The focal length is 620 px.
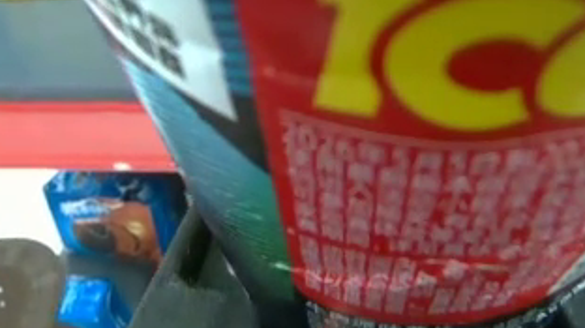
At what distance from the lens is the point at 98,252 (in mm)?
715

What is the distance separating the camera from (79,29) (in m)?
0.388

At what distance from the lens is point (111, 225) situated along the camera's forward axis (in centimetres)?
68.3

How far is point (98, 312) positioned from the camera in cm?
61.7

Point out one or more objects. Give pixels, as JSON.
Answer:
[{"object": "red tube", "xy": [482, 72]}]

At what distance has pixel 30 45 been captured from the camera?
14.93 inches

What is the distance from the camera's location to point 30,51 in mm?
377

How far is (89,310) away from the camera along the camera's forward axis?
61.8 cm

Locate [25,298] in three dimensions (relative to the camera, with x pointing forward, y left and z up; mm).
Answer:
(340, 139, -70)

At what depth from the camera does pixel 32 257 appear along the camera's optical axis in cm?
33.7
